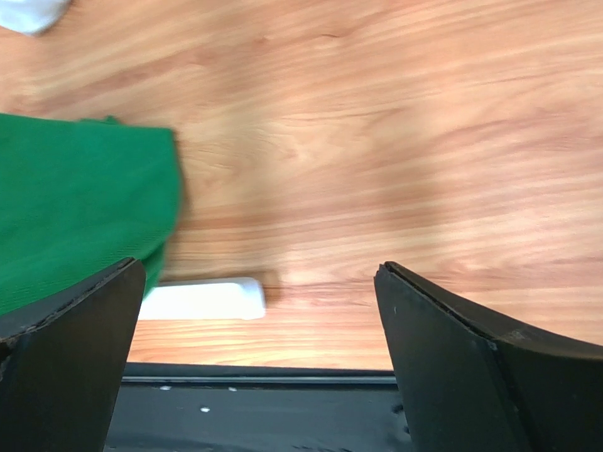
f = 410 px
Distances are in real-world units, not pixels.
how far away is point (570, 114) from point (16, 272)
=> The 3D distance between point (16, 272) and point (570, 114) comes to 33.8 centimetres.
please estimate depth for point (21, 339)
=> The depth of point (21, 339) is 7.3 centimetres.
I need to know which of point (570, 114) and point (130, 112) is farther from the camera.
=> Of point (570, 114) and point (130, 112), the one farther from the camera is point (130, 112).
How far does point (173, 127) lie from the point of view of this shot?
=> From where the picture was taken, point (173, 127) is about 33.9 centimetres away.
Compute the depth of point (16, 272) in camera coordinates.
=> The z-distance from the camera to point (16, 272) is 20.9 centimetres.
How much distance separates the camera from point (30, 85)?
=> Point (30, 85) appears at a camera distance of 38.0 centimetres.
